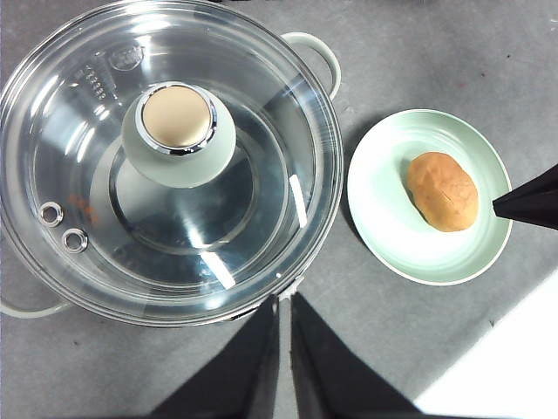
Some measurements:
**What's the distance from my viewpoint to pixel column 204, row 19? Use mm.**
310 millimeters

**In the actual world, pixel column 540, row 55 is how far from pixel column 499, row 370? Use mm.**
423 millimeters

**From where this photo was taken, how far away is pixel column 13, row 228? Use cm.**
25.6 centimeters

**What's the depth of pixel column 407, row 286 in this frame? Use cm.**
45.1 centimeters

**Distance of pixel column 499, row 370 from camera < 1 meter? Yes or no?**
yes

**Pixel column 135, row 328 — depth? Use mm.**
384 millimeters

